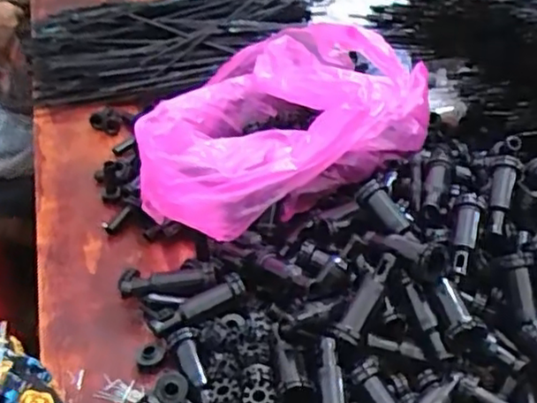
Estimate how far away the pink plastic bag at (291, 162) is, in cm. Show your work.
Edge pixels: (143, 209), (423, 62)
True span: about 27.2 cm
Span in the image = sqrt((423 - 143)^2 + (209 - 62)^2) = 316 px
Focal length: about 670 px
Distance from the camera = focal length * true span / span in the image = 670 * 27.2 / 316 = 57.7 cm
